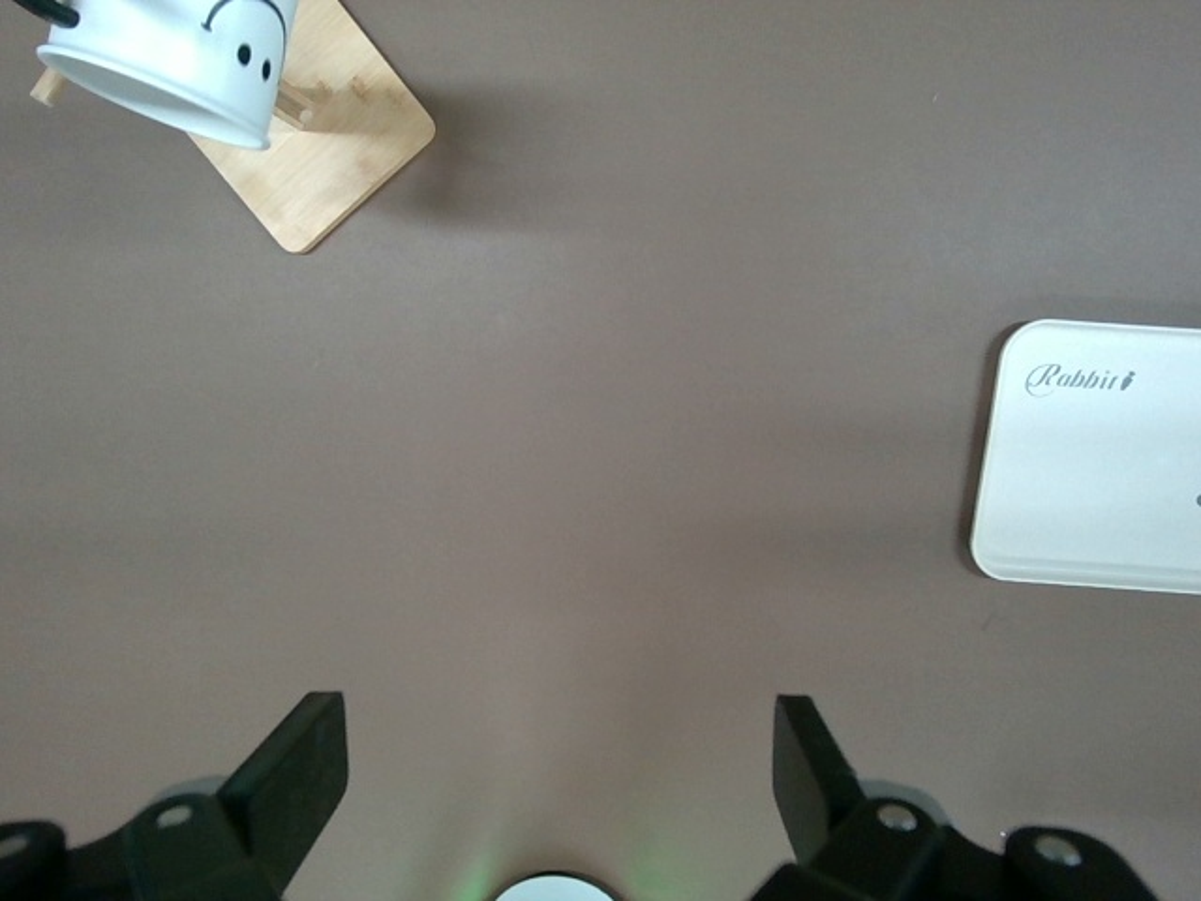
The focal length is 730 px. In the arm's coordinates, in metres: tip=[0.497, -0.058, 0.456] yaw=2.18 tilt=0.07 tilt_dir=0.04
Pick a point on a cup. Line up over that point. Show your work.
Cup: pixel (190, 64)
Where the gripper would land: (614, 453)
Error right in the picture ≈ -0.171 m
Error up in the picture ≈ 0.212 m
Picture right, in the arm's axes = (cos(yaw), sin(yaw)) = (cos(2.18), sin(2.18)) = (-0.572, 0.820)
Picture up, in the arm's axes = (-sin(yaw), cos(yaw)) = (-0.820, -0.572)
Move = error right * picture right + error up * picture up = -0.171 * (-0.572, 0.820) + 0.212 * (-0.820, -0.572) = (-0.076, -0.261) m
New position = tip + move = (0.497, -0.058) + (-0.076, -0.261) = (0.421, -0.319) m
Distance to move = sqrt((-0.076)^2 + (-0.261)^2) = 0.272 m
Lined up already (within 0.02 m)? 0.272 >= 0.02, so no
